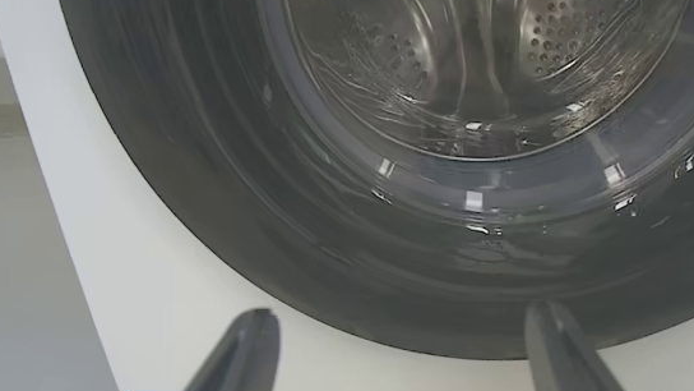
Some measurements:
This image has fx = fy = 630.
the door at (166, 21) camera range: 34.1cm
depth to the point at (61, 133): 40.9cm
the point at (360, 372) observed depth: 50.4cm
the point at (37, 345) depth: 74.5cm
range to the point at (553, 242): 40.3cm
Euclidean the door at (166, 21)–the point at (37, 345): 54.1cm
